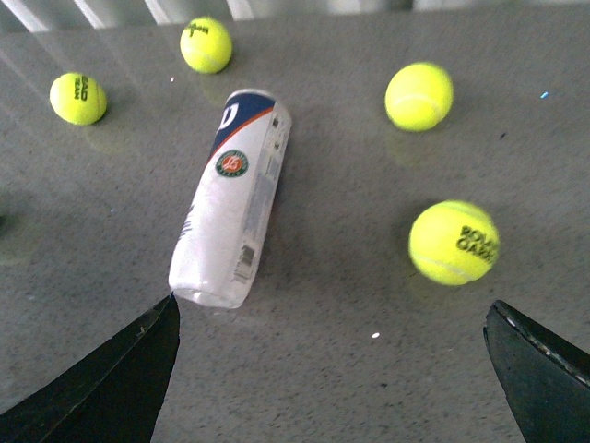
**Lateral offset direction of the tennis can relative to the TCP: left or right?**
left

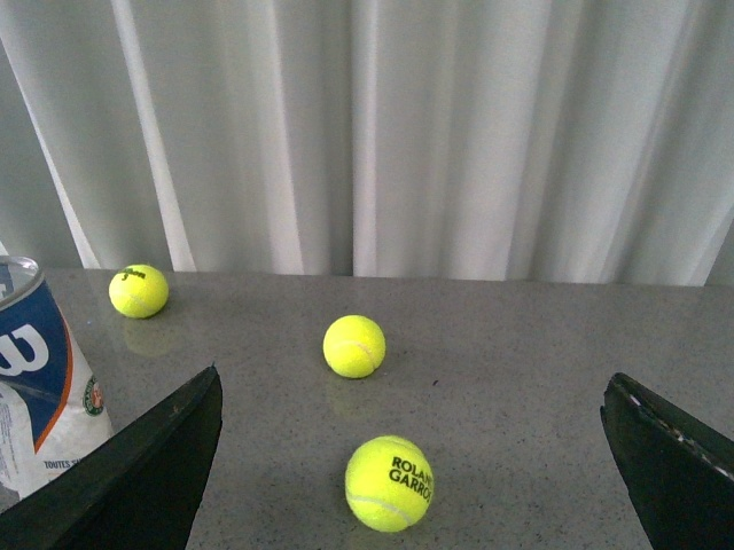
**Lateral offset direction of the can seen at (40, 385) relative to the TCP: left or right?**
left

